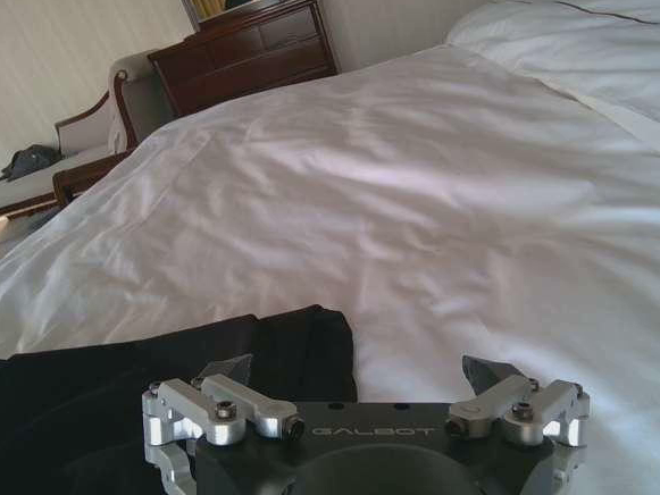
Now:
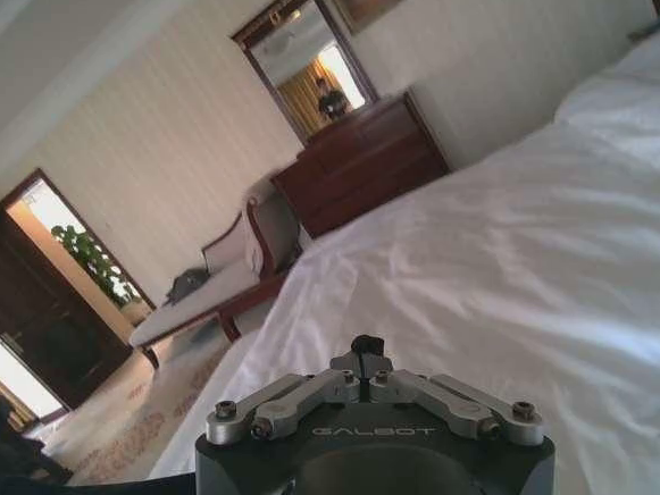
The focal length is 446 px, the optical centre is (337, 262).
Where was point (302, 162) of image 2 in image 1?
[188, 45]
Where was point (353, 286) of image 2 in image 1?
[201, 148]
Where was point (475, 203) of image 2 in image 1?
[346, 91]
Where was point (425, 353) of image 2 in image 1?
[249, 197]
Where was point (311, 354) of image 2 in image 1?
[134, 202]
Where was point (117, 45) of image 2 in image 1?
out of view
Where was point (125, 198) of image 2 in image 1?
out of view
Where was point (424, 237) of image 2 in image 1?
[287, 113]
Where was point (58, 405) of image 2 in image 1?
out of view
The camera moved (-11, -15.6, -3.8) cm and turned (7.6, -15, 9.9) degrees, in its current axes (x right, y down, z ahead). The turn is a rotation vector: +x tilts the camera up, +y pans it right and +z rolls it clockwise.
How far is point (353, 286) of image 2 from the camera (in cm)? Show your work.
In image 1: (201, 148)
Lens distortion: small
Without the rotation = (201, 148) rotated by (-7.6, 15, -9.9) degrees = (312, 227)
Shift in y = 227 - 286 = -59 px
Pixels from centre = 227 - 262 = -35 px
Depth = (focal length * move down - pixels from centre * move ahead) / shift = (446 * (-15.6) - (-35) * (-3.8)) / (-59) = (-6957.6 - 133) / (-59) = -7090.6 / (-59) = 120.2 cm
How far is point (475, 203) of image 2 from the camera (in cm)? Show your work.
In image 1: (346, 91)
Lens distortion: small
Without the rotation = (346, 91) rotated by (-7.6, 15, -9.9) degrees = (438, 143)
Shift in y = 143 - 203 = -60 px
Pixels from centre = 143 - 262 = -119 px
Depth = (focal length * move down - pixels from centre * move ahead) / shift = (446 * (-15.6) - (-119) * (-3.8)) / (-60) = (-6957.6 - 452.2) / (-60) = -7409.8 / (-60) = 123.5 cm
